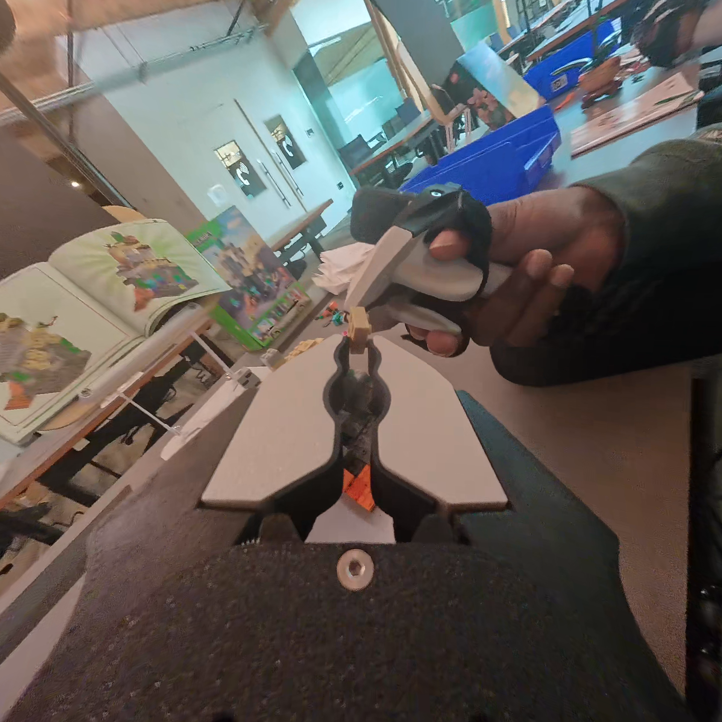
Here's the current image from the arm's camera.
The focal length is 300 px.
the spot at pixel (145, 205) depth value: 4.73 m
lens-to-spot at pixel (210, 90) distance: 4.38 m
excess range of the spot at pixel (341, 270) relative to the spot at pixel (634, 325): 0.46 m
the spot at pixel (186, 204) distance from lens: 4.42 m
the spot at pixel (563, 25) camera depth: 2.10 m
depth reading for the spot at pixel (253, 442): 0.08 m
